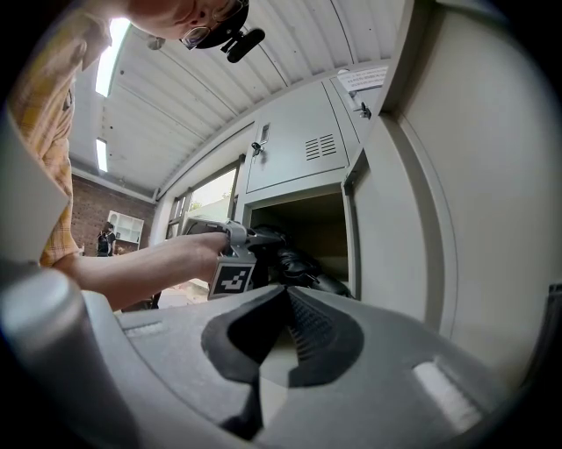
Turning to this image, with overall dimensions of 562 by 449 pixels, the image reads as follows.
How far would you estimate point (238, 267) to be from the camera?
152mm

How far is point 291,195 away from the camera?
0.934ft

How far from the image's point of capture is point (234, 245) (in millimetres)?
189

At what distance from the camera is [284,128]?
0.347 meters

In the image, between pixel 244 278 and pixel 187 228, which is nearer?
pixel 244 278

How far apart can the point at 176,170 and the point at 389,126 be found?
3469 millimetres

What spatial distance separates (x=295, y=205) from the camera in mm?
365

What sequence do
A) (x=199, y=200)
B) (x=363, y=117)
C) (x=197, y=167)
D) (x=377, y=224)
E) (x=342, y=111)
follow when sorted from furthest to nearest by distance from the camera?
(x=199, y=200) > (x=197, y=167) > (x=342, y=111) > (x=363, y=117) > (x=377, y=224)

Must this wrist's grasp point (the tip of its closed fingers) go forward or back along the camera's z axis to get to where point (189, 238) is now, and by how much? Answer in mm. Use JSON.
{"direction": "forward", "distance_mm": 41}

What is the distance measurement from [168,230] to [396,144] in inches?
155.32

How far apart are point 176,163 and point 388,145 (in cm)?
331.3

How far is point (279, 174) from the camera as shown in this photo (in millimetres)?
305

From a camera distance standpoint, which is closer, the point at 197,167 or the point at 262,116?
the point at 262,116

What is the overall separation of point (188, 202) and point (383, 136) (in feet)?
10.716

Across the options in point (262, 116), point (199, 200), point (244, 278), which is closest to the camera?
point (244, 278)

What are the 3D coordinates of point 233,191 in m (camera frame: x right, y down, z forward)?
(-0.604, -0.373, 1.554)

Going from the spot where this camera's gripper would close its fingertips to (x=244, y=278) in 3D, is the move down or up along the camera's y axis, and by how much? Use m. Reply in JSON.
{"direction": "down", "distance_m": 0.021}

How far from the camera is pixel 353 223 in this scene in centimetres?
19.9

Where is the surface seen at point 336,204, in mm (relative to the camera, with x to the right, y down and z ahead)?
(146, -46, 340)

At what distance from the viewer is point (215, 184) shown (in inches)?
83.41

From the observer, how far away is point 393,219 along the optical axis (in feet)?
0.297

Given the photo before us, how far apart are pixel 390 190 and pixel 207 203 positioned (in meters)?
2.464

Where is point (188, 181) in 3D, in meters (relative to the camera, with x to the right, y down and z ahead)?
(-1.954, -0.851, 2.362)

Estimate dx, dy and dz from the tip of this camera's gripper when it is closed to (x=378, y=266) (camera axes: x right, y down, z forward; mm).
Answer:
(122, 0, 28)

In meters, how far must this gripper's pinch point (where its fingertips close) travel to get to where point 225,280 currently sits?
0.074

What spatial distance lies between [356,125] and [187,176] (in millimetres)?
2914

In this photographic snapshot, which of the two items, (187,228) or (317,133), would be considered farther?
(317,133)
